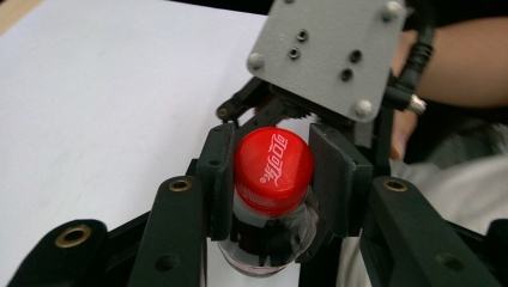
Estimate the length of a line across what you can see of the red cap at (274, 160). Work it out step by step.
Real size: about 3.4 cm
Edge pixels: (274, 128), (274, 215)
Size in pixels = 215 - 128 = 87 px
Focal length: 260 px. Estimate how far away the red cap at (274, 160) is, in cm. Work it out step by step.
Distance from the camera = focal length * real size / size in pixels = 260 * 3.4 / 87 = 10.2 cm
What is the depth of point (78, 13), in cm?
44.1
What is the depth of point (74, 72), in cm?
37.5
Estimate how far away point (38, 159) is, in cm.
30.4
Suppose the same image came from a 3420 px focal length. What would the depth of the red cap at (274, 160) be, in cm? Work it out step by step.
Distance from the camera = focal length * real size / size in pixels = 3420 * 3.4 / 87 = 133.7 cm
